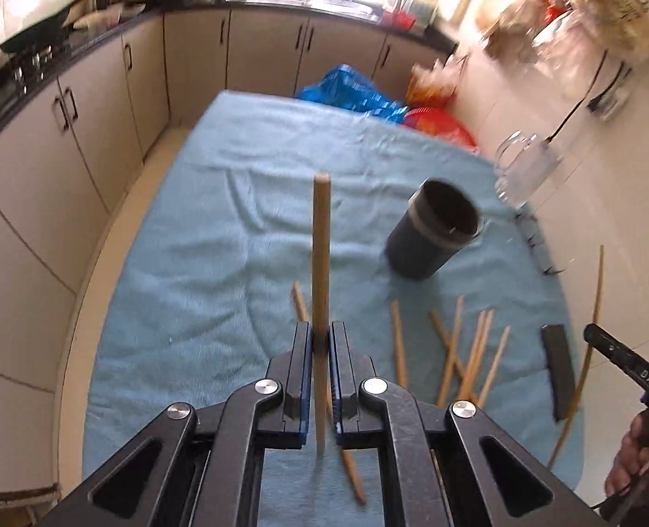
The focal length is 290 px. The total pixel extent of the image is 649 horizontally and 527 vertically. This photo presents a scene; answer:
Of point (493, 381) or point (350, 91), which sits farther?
point (350, 91)

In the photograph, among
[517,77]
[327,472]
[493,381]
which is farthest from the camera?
[517,77]

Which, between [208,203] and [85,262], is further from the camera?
[85,262]

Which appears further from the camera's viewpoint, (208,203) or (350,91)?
(350,91)

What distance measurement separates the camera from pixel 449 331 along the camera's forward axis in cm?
31.7

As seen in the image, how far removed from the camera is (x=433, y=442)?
0.211 ft

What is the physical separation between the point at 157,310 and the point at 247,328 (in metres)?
0.095

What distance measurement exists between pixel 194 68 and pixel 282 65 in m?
0.471

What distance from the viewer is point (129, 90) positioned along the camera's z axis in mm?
842

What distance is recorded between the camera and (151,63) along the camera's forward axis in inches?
36.36

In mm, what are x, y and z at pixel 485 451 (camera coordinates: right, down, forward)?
(42, 50, 54)

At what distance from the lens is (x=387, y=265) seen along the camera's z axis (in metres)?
0.343

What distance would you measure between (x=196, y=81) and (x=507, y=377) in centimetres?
168.5

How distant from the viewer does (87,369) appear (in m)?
0.723

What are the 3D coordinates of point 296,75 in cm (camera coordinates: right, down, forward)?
(-13.6, -93.1, 119.0)

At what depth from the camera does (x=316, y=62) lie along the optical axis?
112.7 cm

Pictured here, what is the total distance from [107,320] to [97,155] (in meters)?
0.972

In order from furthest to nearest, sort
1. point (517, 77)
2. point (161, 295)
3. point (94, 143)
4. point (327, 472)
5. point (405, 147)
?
point (94, 143)
point (517, 77)
point (405, 147)
point (161, 295)
point (327, 472)

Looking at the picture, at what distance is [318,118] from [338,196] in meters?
0.201

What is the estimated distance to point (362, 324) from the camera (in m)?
0.298

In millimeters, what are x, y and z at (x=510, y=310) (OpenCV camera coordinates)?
(278, 71, 359)

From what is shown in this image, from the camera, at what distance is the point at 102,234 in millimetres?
944

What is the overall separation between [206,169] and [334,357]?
347 mm
